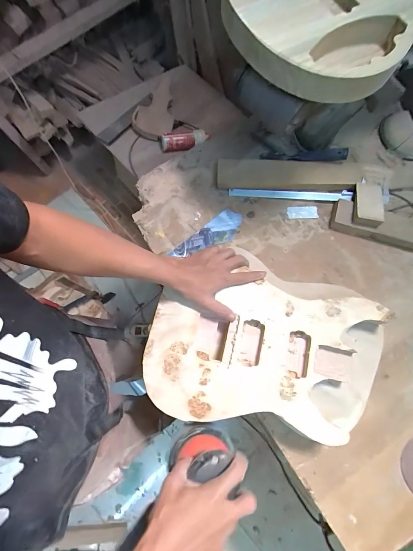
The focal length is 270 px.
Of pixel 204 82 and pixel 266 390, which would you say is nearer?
pixel 266 390

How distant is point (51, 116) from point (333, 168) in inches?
49.35

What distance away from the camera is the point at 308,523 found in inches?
40.91

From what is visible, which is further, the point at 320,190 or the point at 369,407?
the point at 320,190

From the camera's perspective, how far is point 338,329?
1.645ft

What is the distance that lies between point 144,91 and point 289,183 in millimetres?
879

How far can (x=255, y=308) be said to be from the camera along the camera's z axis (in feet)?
1.679

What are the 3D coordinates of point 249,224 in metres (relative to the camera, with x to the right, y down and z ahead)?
(0.106, -0.126, 0.666)

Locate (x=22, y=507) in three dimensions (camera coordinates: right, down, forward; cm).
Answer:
(-19.7, 24.9, 28.9)

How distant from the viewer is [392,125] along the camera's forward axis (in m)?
0.718

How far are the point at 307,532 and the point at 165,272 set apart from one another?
1235mm

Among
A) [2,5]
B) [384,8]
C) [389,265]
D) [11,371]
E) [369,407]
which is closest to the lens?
[11,371]

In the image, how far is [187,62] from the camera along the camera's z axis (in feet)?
4.129

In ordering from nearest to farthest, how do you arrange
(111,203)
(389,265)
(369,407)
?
(369,407) < (389,265) < (111,203)

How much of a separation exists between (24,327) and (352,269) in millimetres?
636

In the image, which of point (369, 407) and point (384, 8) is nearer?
point (384, 8)

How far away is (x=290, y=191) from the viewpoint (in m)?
0.675

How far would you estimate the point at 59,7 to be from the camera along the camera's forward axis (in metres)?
0.972

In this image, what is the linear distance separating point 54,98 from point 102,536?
1853 mm

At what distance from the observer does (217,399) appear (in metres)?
0.469

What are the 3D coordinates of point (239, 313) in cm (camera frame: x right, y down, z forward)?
(6.2, 7.2, 50.9)

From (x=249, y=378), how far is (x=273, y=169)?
0.496 metres

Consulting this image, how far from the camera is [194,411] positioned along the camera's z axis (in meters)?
0.468
